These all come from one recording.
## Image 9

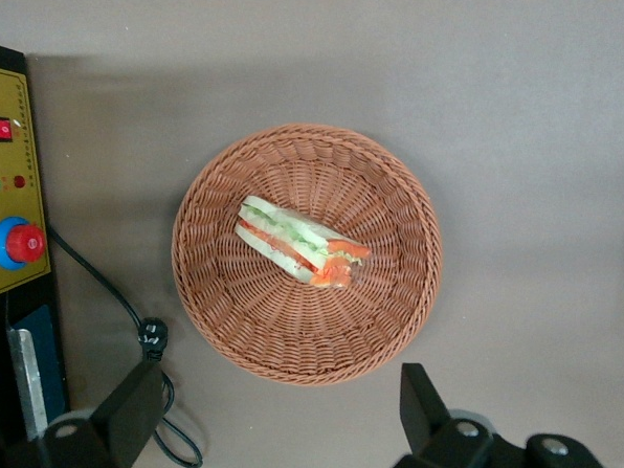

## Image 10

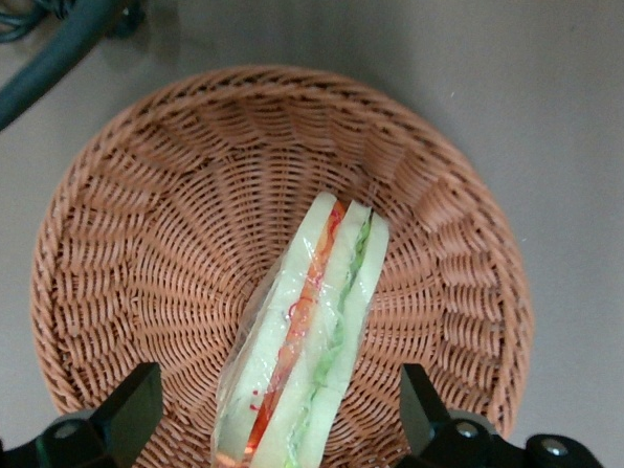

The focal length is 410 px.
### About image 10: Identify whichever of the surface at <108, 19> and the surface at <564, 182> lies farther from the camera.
The surface at <564, 182>.

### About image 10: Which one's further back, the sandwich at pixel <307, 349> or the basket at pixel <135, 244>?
The basket.

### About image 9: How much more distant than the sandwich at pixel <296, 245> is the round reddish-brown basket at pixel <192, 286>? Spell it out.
Eight centimetres.

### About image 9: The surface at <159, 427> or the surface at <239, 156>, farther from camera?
The surface at <159, 427>.

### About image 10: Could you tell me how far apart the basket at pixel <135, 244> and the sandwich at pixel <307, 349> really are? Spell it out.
Sixteen centimetres.

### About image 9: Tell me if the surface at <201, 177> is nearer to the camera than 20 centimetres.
Nope.

